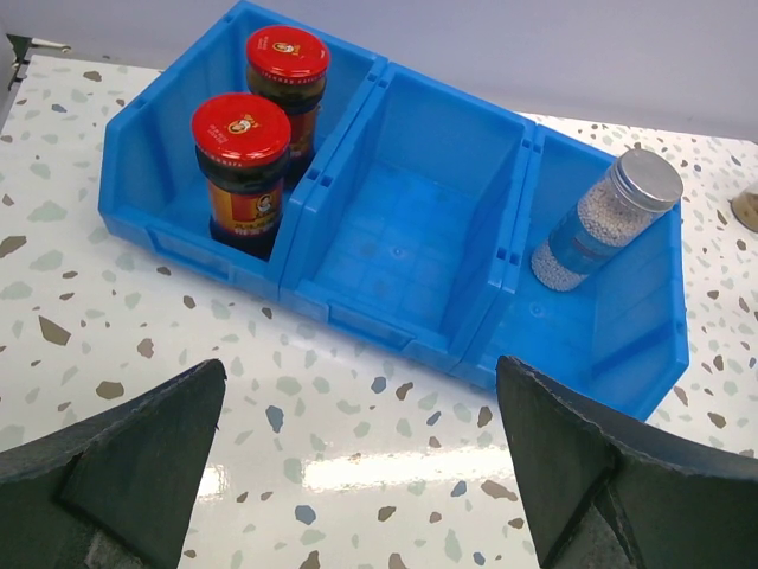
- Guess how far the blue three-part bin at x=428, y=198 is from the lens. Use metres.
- 0.506 m
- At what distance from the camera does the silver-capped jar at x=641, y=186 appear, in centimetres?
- 36.0 cm
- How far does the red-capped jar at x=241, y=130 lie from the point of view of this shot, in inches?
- 12.3 in
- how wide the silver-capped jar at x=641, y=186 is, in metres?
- 0.056 m
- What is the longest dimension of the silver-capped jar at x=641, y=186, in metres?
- 0.154 m
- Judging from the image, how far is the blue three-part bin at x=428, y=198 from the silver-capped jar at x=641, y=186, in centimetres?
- 21.4 cm
